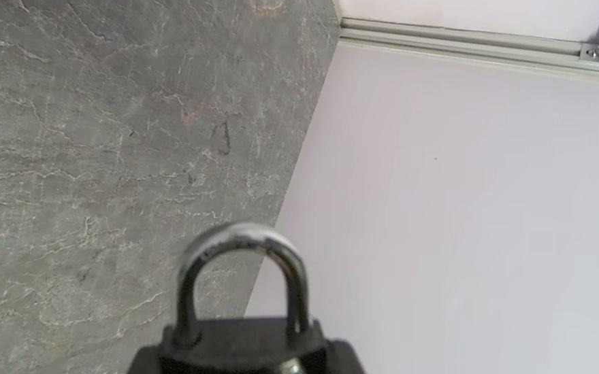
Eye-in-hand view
1. Measure the straight-line distance from point (39, 130) to point (265, 47). Report lengths in centimetres.
approximately 31.5 centimeters
2. Point (250, 321) — depth? Report lengths in centimetres.
approximately 9.6 centimeters
3. Estimate the camera's range to point (317, 25). Report lengths in centimetres.
approximately 67.6 centimeters
4. So how far away from us is point (174, 352) in this picture? Report lengths in centimetres.
approximately 8.8 centimeters
5. Can you tell how much farther the camera is from point (201, 9) than from point (39, 130)? Report lengths in centimetres.
approximately 12.5 centimeters
